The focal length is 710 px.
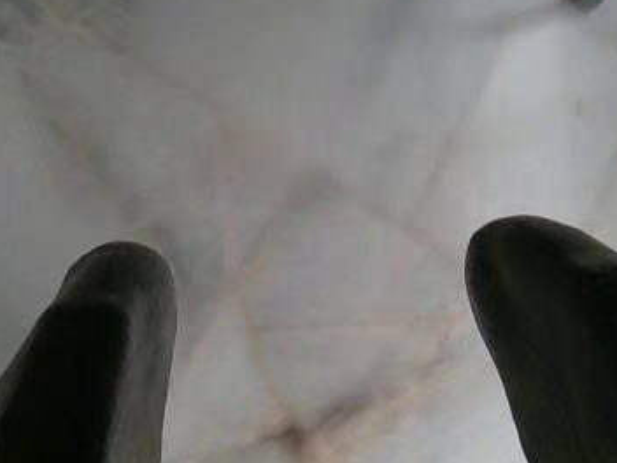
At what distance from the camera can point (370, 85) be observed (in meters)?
0.686

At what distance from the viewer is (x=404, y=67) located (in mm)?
691

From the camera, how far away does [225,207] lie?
66.0cm

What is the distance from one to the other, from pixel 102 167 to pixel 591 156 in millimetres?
462

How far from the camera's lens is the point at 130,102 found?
2.202ft

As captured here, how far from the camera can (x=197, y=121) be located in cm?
67.1

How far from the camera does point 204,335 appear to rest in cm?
64.0

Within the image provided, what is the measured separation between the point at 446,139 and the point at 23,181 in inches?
15.85

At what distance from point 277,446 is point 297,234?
193 millimetres

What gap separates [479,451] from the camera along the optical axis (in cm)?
63.9

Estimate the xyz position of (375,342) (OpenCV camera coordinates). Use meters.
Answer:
(0.060, 0.102, 0.648)

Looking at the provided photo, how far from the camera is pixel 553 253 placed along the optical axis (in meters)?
0.088

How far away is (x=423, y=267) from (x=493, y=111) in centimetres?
16.5

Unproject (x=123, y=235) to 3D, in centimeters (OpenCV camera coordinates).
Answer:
(-17.3, 0.5, 65.0)

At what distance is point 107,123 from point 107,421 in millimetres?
641

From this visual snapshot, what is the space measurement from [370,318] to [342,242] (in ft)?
0.242

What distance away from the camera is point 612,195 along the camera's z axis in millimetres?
688

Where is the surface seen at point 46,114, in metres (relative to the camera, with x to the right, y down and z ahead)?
(-0.253, -0.112, 0.665)
